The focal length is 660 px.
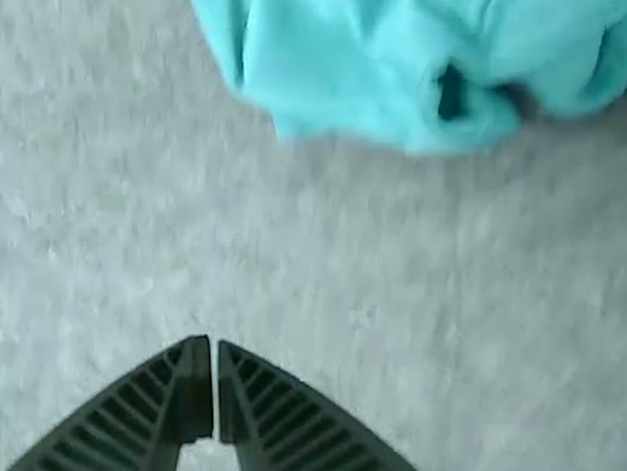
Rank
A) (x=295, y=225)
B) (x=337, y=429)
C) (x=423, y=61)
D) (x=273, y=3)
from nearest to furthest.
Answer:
(x=337, y=429) → (x=423, y=61) → (x=273, y=3) → (x=295, y=225)

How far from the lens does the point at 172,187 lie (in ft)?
0.947

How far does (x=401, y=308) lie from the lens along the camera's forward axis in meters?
0.265

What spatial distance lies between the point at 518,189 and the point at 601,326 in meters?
0.056

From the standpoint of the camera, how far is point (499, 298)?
0.837 feet

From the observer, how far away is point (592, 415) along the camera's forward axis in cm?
24.7

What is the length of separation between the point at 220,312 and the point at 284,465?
0.193 m

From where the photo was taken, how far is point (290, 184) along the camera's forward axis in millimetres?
275

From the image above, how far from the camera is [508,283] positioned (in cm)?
25.4

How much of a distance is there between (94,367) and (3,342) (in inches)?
2.08

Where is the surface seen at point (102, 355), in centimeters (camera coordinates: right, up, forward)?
(-9.8, -5.6, 30.1)

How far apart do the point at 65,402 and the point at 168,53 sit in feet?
0.556

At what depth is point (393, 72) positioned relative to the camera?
0.235 metres

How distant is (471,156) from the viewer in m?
0.256

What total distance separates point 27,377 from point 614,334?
0.256m

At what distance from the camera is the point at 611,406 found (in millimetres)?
246

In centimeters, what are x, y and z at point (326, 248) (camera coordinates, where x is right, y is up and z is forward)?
(0.5, -0.5, 27.2)

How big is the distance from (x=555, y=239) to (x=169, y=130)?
0.530 ft

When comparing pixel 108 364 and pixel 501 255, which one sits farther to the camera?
pixel 108 364

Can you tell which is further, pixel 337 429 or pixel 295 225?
pixel 295 225

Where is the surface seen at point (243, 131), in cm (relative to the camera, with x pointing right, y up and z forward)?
(-3.0, 4.4, 27.9)

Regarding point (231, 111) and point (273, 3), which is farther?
point (231, 111)

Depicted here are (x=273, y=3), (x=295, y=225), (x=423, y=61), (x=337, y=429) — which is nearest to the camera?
(x=337, y=429)
